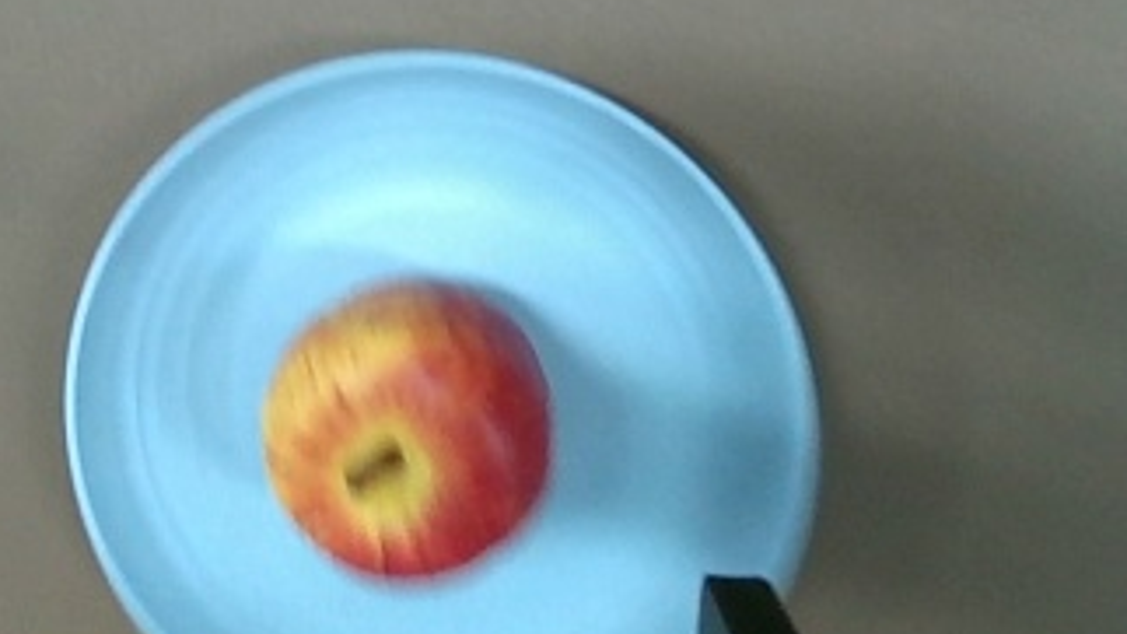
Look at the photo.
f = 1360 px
(1) I'm wondering whether the apple is less wide than 1.2 inches. True or false?
Solution: false
(2) Compare the depth of the blue plate and the apple. Which is farther?
Solution: the blue plate
